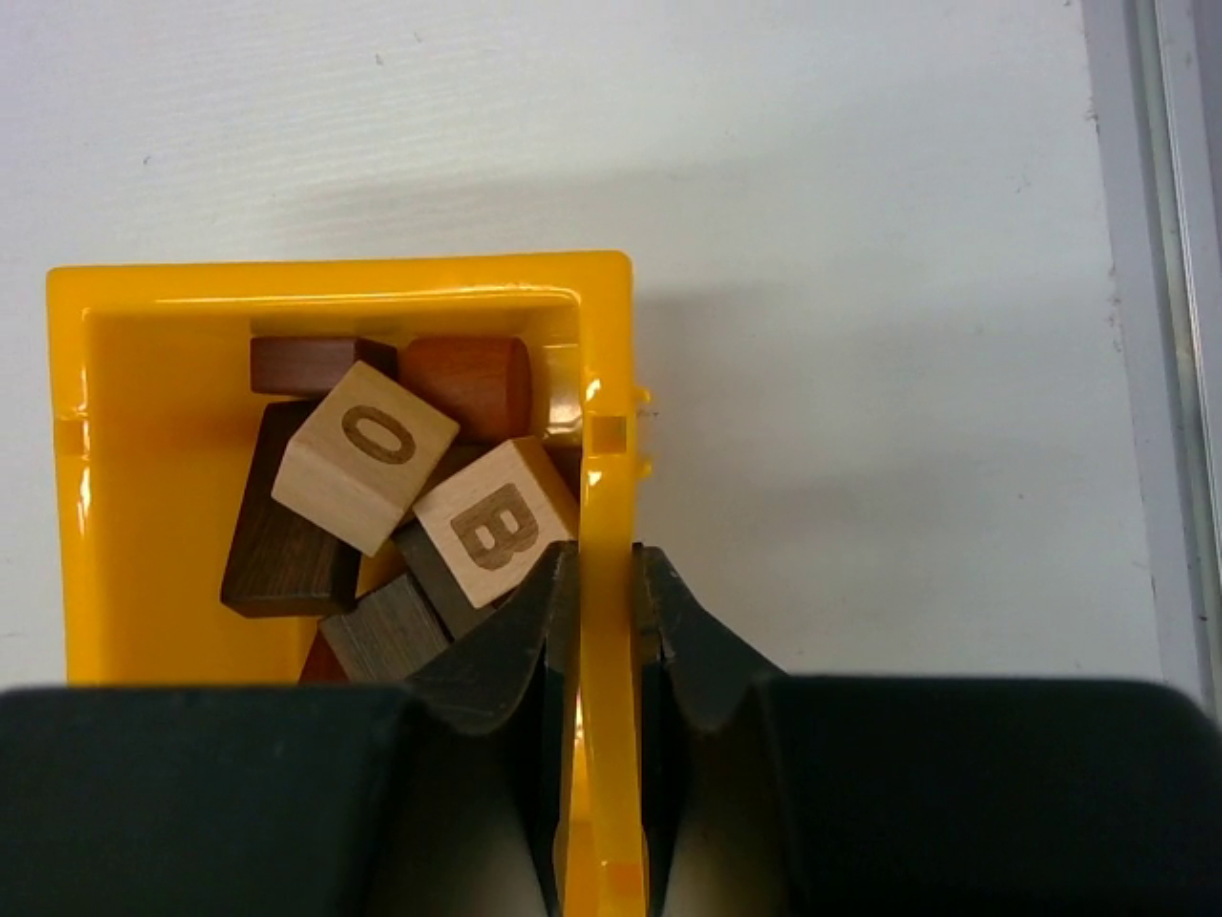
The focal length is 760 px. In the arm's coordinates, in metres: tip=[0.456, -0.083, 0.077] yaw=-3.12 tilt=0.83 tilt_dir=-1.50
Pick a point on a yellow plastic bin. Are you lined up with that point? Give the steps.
Yellow plastic bin: at (155, 405)
Going straight down, the gripper lands at: (604, 560)
Error right in the picture ~ -0.096 m
Error up in the picture ~ 0.031 m
Picture right, in the arm's axes = (cos(yaw), sin(yaw)) = (cos(-3.12), sin(-3.12)) = (-1.000, -0.022)
Picture up, in the arm's axes = (-sin(yaw), cos(yaw)) = (0.022, -1.000)
Move = error right * picture right + error up * picture up = -0.096 * (-1.000, -0.022) + 0.031 * (0.022, -1.000) = (0.097, -0.029) m
New position = tip + move = (0.456, -0.083) + (0.097, -0.029) = (0.553, -0.112) m
Length of the move = sqrt(0.097**2 + (-0.029)**2) = 0.101 m
Lined up (within 0.02 m)? 0.101 >= 0.02, so no
